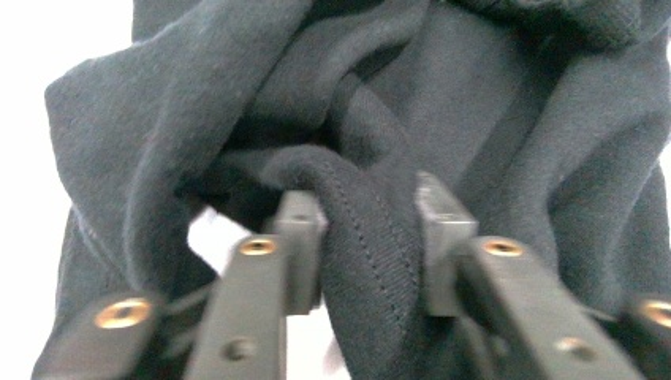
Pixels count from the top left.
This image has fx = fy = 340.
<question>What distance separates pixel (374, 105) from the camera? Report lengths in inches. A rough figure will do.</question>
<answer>Approx. 4in.</answer>
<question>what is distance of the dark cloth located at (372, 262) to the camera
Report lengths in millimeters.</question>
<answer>Approx. 82mm.</answer>
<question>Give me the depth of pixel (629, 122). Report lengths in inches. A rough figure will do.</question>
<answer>Approx. 5in.</answer>
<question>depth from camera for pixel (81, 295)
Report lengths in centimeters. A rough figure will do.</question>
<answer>Approx. 10cm.</answer>
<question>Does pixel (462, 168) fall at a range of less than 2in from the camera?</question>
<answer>No.</answer>
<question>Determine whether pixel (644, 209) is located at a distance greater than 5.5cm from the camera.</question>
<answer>Yes.</answer>
